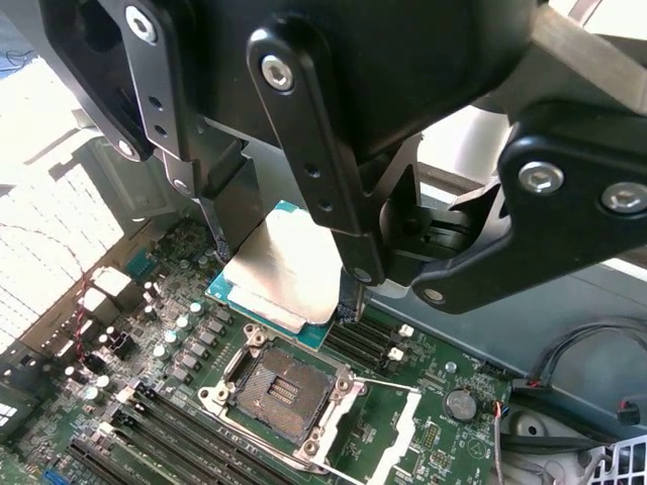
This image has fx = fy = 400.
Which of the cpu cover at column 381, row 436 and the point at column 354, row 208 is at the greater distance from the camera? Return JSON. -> {"answer": "cpu cover at column 381, row 436"}
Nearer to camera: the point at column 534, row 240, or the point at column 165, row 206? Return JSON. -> {"answer": "point at column 534, row 240"}
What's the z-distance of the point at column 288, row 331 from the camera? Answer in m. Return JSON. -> {"answer_m": 0.136}
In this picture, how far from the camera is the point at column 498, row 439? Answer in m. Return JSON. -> {"answer_m": 0.249}
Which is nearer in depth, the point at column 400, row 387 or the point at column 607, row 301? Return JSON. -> {"answer": "point at column 607, row 301"}
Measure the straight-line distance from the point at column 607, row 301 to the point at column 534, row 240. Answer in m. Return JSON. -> {"answer_m": 0.168}
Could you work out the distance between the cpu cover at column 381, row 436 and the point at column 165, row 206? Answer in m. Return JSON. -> {"answer_m": 0.227}
